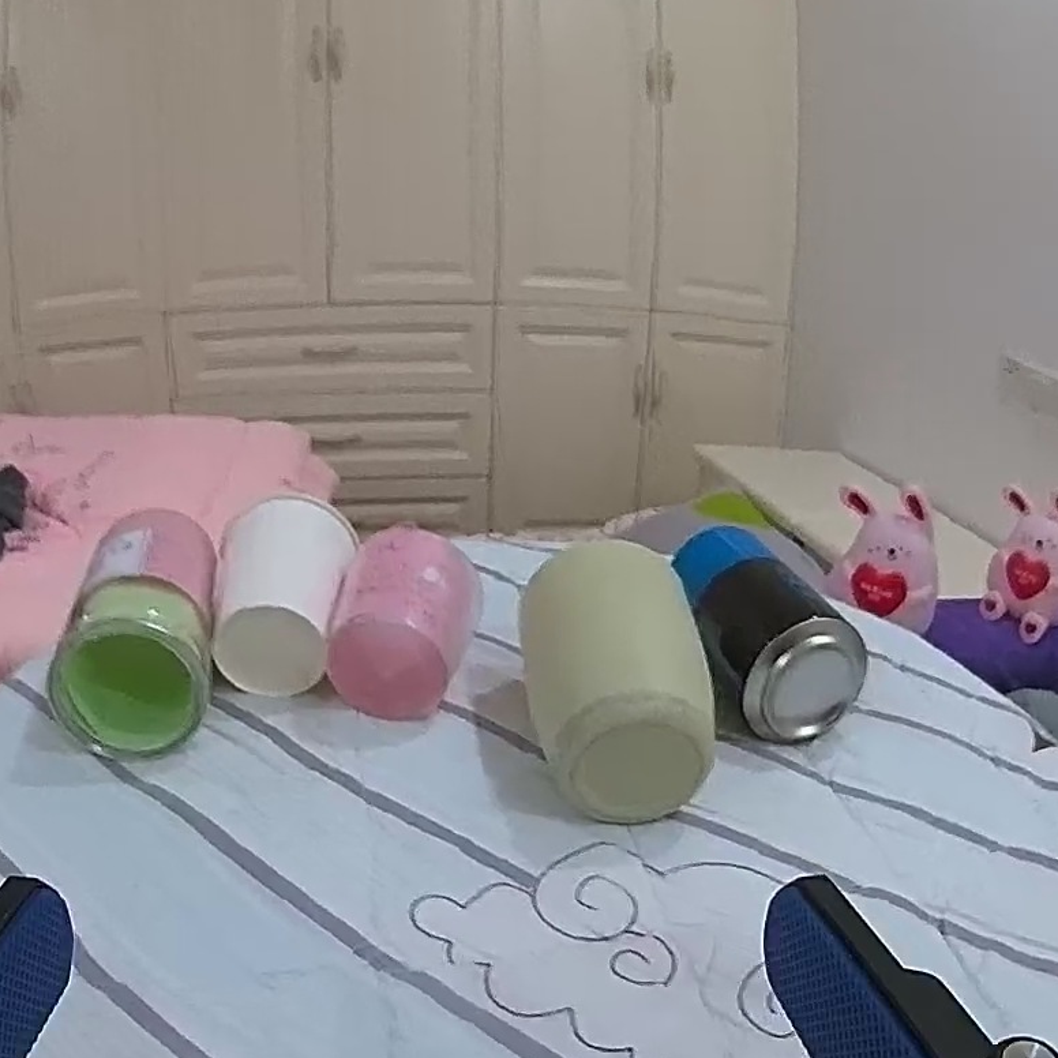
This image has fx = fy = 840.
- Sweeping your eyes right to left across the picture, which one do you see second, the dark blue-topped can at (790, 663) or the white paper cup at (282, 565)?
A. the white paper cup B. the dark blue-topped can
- A. the white paper cup
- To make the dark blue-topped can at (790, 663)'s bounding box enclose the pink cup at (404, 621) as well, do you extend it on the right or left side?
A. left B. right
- A. left
